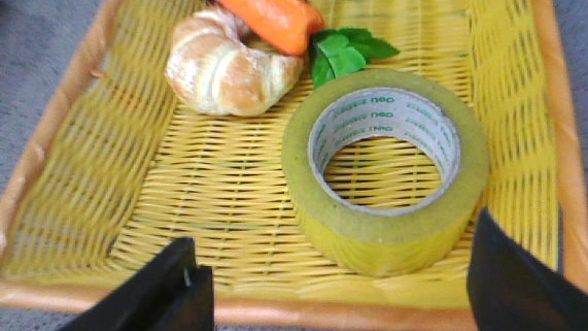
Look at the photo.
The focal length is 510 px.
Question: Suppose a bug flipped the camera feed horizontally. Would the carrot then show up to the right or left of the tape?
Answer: Right

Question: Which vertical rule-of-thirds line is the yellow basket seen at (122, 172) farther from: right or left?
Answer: Right

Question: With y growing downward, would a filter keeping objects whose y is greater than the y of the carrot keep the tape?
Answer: Yes

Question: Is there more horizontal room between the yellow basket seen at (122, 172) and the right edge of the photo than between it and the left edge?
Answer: Yes

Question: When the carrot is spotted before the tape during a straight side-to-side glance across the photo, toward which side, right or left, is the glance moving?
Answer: Right

